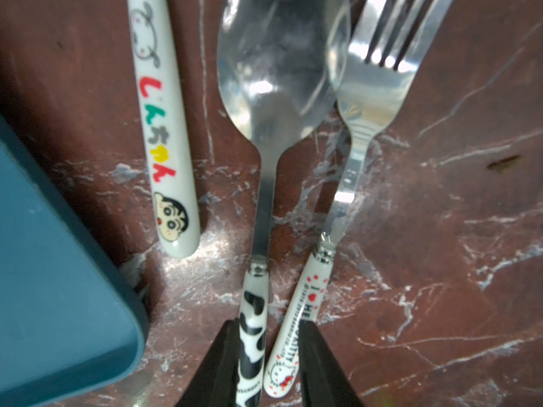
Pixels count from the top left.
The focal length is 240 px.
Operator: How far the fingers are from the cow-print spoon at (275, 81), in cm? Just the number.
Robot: 8.7
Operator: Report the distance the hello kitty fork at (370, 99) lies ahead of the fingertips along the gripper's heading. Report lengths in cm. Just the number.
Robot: 2.1
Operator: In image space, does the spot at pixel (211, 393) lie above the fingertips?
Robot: no
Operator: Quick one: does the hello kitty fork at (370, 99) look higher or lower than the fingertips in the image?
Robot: higher
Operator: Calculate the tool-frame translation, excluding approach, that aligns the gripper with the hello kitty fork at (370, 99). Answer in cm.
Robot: right 3.3, up 8.0
